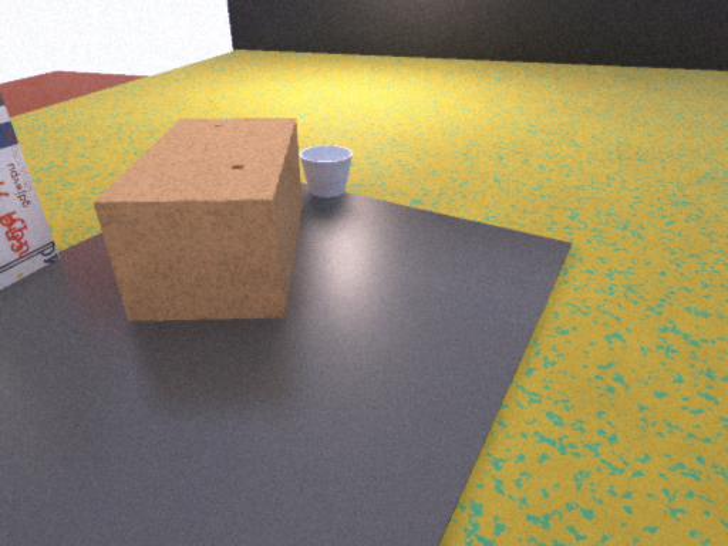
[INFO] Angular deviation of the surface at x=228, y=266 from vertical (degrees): 0
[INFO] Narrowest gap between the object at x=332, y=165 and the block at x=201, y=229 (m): 0.018
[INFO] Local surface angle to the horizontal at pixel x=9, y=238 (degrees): 90
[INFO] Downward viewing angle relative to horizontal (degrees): 31
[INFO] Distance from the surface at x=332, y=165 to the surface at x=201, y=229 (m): 0.193
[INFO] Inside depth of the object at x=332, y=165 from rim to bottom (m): 0.030
